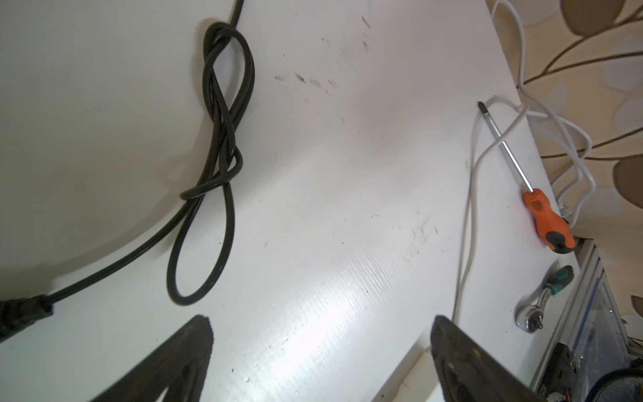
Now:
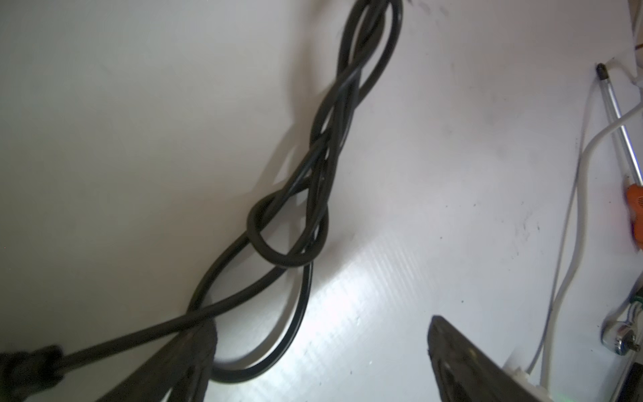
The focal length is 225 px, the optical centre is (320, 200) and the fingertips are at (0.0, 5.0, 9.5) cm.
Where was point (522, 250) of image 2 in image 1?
[422, 249]
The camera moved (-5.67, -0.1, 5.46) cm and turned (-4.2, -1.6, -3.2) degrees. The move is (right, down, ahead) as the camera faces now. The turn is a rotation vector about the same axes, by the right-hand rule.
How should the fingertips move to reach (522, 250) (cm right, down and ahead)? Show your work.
Match in image 1: (422, 249)
Lens distortion: small
Corrected for the turn = (422, 249) rotated by (4.2, 1.6, 3.2) degrees = (426, 238)
Shift in x = 426 - 522 = -96 px
Pixels from centre = 426 - 320 = 106 px
Depth = (focal length × move right - pixels from centre × move ahead) / shift = (225 × (-5.67) - 106 × 5.46) / (-96) = (-1275.75 - 578.76) / (-96) = -1854.51 / (-96) = 19.3 cm
Right of the camera ≈ 17.4 cm
Down from the camera ≈ 4.1 cm
From the fingertips = (right, down, depth) - fingertips = (17.4, 4.1, 19.3) - (0.0, 5.0, 9.5) = (17.4, -0.9, 9.8) cm
Between the fingers? no
